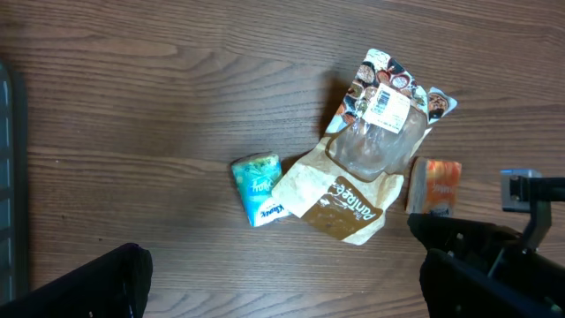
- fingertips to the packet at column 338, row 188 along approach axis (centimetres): 19.0
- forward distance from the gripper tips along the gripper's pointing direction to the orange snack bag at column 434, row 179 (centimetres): 23.5
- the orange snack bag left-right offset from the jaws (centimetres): right 18.5
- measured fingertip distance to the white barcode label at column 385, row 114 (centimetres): 24.0
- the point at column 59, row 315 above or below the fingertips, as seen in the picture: below
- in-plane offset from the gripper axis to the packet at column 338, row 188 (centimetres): right 5.8 / down 8.9
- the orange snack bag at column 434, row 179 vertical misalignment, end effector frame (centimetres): down 10.4
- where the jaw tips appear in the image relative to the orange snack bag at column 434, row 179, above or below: below
